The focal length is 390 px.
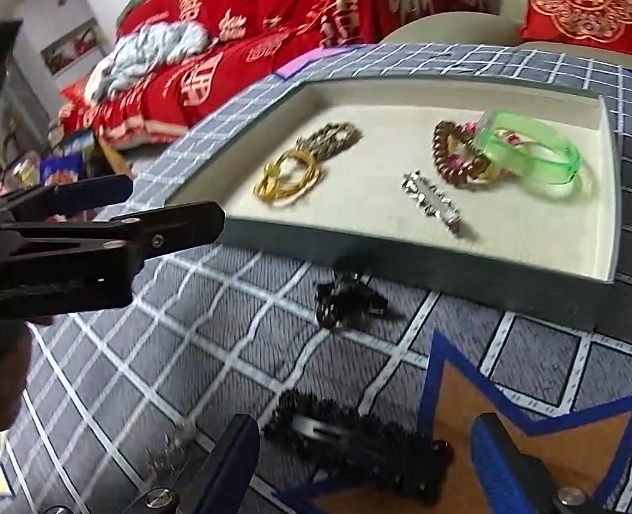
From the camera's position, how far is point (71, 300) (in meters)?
0.101

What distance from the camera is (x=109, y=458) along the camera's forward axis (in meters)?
0.179

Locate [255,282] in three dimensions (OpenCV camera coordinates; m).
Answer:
(-0.037, 0.015, 0.232)

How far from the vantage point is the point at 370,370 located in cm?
16.7

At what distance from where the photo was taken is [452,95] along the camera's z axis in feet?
1.006

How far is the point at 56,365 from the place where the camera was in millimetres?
258

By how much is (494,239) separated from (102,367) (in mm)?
266

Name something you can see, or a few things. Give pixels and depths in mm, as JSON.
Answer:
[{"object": "long black hair clip", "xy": [357, 449], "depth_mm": 139}]

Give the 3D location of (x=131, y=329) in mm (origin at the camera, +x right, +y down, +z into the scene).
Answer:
(-132, 46, 248)

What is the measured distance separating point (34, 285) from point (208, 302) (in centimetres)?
14.1

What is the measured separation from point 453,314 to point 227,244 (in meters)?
0.161

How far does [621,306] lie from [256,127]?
0.319 meters

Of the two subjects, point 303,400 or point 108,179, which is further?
point 108,179

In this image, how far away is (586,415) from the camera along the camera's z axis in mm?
117

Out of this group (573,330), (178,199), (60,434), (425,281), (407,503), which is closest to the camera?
(407,503)

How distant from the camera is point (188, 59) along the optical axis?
1.746m

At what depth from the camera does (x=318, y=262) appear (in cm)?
22.1

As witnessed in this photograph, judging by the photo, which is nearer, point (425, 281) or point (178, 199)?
point (425, 281)
